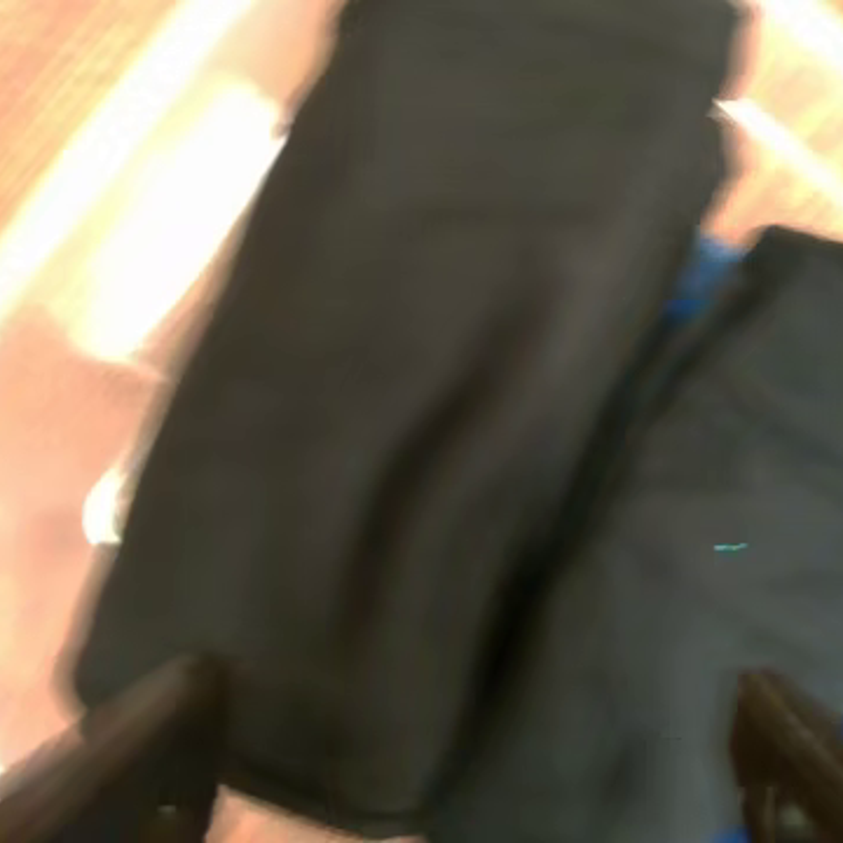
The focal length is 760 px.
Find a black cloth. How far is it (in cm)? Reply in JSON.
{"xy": [499, 172], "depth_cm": 19.3}
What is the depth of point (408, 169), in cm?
19.5
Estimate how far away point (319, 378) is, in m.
0.194
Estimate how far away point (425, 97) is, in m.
0.197
